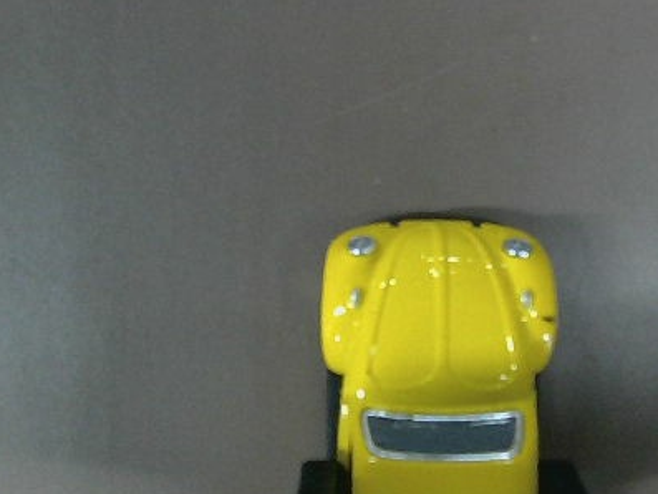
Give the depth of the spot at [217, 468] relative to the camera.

approx. 18.1 cm

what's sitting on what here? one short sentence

A yellow toy car is on a plain grey surface.

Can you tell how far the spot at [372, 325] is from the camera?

approx. 14.7 cm

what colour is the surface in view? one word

Grey

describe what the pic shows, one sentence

A yellow toy car with a rounded hood and silver headlights, seen from above on a plain grey surface, with black gripper tips at the bottom edge.

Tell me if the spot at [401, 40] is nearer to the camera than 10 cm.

no

